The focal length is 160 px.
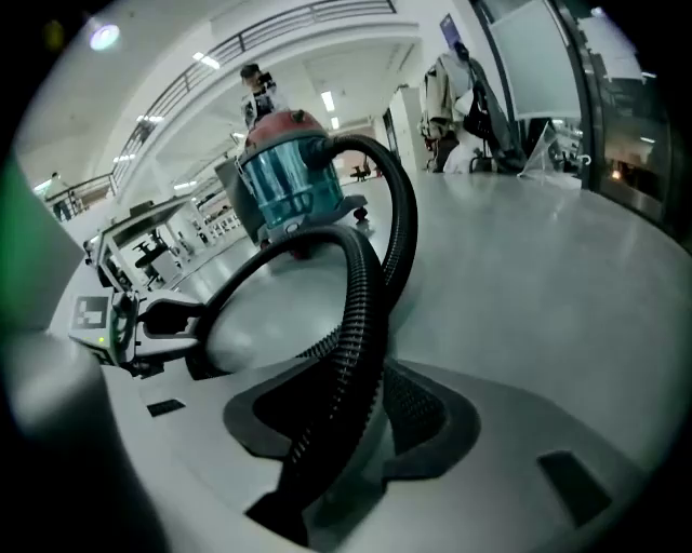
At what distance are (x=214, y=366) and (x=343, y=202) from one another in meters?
0.548

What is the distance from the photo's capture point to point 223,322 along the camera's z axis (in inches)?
12.36

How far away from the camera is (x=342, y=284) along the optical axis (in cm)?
30.7

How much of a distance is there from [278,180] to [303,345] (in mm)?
433

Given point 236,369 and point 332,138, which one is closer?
point 236,369

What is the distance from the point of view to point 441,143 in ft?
4.623

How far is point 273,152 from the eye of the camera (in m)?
0.348

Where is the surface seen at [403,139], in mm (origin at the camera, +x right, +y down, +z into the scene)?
(1051, -2833, 2603)

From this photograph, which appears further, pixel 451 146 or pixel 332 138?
pixel 451 146

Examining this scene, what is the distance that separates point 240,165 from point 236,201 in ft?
0.813

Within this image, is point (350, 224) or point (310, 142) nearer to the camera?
point (310, 142)

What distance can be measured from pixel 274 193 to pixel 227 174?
0.350 meters

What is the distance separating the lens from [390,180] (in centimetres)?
24.9

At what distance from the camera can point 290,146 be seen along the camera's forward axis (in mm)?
351

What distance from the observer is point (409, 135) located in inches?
90.00

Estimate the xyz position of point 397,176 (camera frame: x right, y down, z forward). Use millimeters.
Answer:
(77, -175, 242)

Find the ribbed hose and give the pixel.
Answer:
[359, 304]

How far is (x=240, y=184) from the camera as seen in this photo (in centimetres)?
53.7
